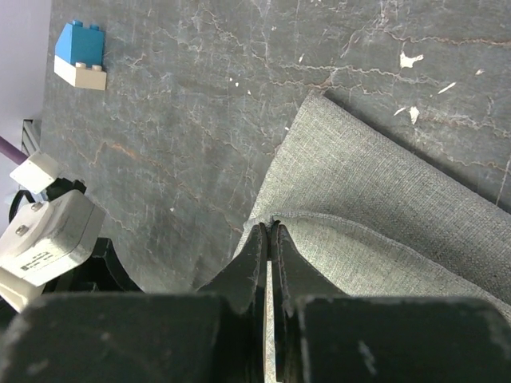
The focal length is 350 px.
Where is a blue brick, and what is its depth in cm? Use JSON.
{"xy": [80, 44], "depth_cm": 35.5}
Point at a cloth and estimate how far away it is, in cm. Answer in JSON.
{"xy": [397, 231], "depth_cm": 15.6}
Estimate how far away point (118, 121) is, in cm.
36.4
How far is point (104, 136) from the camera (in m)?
0.393
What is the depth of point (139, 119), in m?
0.333
